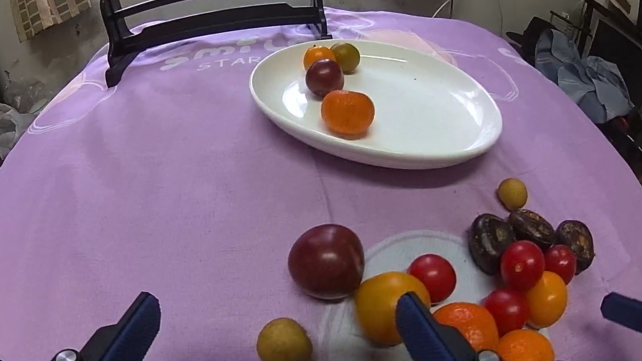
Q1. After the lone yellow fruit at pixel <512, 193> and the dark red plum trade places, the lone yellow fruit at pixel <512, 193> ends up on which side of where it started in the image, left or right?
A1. Left

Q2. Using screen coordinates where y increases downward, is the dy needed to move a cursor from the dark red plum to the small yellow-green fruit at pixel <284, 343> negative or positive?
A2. Positive

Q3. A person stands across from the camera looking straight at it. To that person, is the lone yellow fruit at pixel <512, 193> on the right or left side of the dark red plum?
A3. Left

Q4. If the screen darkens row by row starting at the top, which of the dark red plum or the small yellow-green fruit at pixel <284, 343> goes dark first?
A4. The dark red plum

